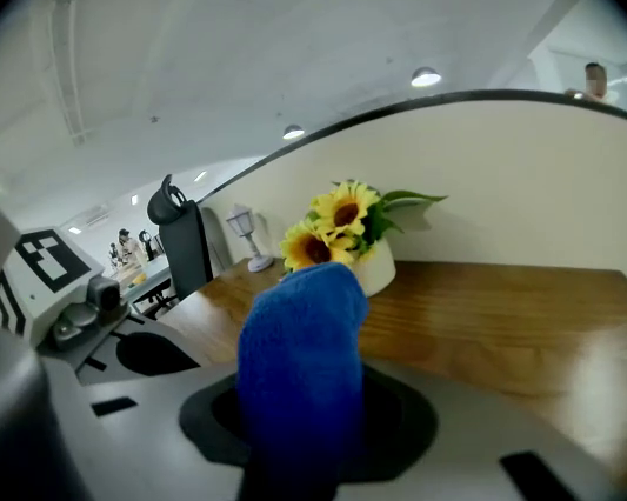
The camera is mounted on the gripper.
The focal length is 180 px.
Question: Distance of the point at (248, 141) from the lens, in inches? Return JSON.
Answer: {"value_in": 162}

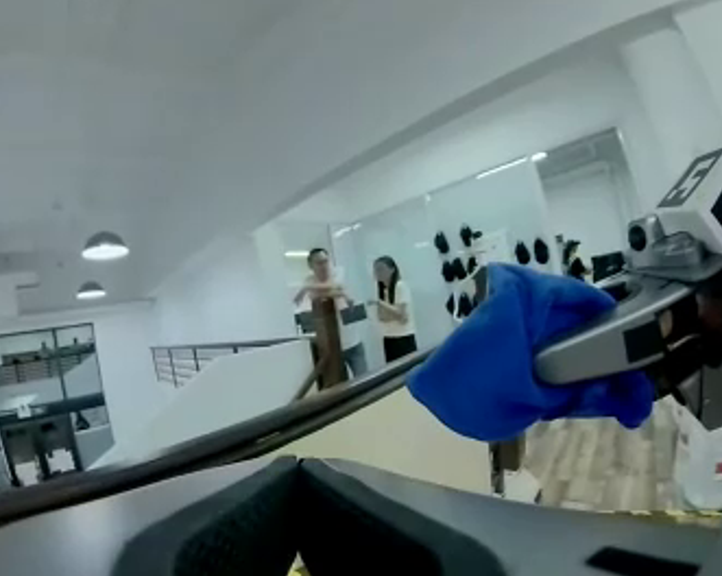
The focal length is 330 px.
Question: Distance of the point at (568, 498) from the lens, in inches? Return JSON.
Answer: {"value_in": 80}

